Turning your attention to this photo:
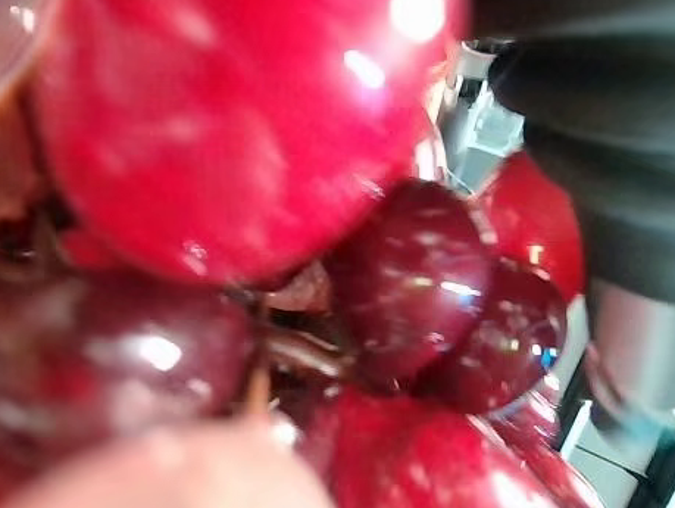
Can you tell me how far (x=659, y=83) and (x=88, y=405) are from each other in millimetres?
92

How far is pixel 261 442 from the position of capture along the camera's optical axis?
8.2 cm

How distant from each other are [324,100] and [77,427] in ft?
0.210

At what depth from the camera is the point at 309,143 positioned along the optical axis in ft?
0.276

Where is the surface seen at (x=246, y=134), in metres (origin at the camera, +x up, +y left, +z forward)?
(0.021, 0.016, 0.082)

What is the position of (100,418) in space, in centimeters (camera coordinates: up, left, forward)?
(-2.7, 3.9, 7.7)

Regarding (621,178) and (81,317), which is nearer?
(621,178)

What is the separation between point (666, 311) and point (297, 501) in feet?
0.259

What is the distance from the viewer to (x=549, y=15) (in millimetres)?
43

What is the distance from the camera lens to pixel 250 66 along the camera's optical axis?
0.063 meters

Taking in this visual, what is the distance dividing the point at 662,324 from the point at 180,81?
100 mm

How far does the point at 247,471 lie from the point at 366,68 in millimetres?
67

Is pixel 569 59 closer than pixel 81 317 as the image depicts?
Yes

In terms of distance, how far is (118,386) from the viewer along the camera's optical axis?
8.5 centimetres

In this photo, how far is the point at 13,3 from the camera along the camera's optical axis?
6.3 centimetres

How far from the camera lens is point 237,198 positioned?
0.281 ft

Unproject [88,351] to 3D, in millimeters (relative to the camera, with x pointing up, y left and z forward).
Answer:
(-18, 45, 86)

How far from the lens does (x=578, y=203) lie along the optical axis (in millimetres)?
59

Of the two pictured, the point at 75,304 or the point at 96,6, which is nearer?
the point at 96,6

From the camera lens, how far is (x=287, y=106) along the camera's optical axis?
0.080 meters

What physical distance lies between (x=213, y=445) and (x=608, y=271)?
0.082 meters
